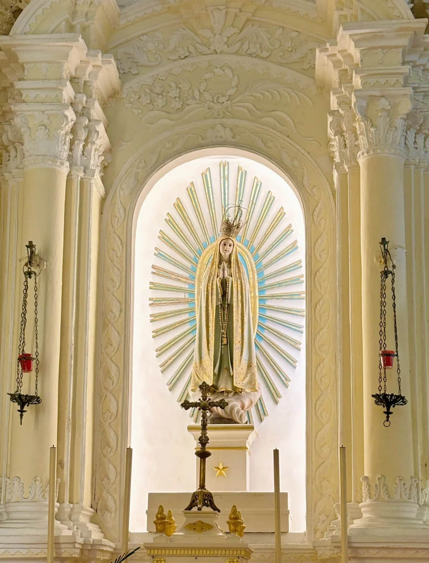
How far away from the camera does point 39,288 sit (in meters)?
9.16

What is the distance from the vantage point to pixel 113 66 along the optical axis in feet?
32.4

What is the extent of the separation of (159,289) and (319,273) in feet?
6.92

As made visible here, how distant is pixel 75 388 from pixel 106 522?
46.9 inches

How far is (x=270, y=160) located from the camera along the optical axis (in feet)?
33.6

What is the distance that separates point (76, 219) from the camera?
965 cm

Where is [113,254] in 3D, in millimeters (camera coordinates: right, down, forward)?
(-926, -251, 10105)

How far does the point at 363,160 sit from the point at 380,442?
2.37 m

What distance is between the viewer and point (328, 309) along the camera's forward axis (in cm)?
977

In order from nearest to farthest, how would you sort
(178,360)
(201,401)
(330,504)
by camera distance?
1. (201,401)
2. (330,504)
3. (178,360)

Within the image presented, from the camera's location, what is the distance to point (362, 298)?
8964 mm

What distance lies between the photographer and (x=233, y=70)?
1045 centimetres

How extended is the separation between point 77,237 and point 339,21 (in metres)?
3.02

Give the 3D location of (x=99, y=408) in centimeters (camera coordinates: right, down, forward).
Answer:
(-102, 112, 971)

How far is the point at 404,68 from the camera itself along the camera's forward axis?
9.20m

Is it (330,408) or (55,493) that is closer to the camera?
(55,493)

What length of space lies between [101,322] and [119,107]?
2.09 meters

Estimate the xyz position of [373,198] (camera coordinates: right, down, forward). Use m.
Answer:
(1.31, -0.68, 9.04)

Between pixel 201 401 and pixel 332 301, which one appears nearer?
pixel 201 401

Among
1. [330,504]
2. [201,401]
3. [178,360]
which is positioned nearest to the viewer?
[201,401]

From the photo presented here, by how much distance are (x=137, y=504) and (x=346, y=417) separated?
2.24 metres

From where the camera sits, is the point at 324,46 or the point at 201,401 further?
the point at 324,46

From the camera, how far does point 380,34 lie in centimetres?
925
